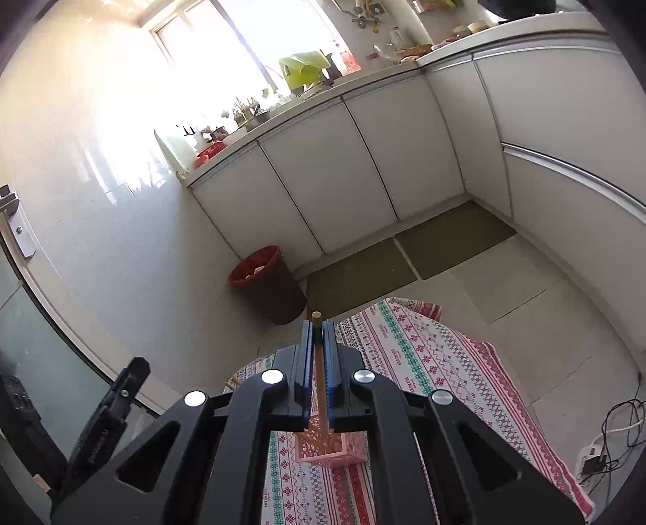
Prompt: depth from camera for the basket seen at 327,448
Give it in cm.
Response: The basket seen at 327,448 sits about 28.0 cm away.

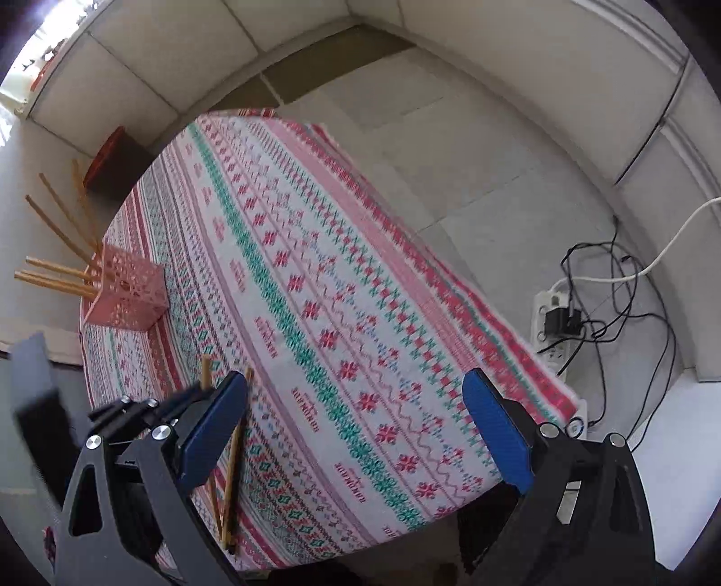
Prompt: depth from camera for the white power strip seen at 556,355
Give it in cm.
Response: The white power strip seen at 556,355 sits about 34.6 cm away.

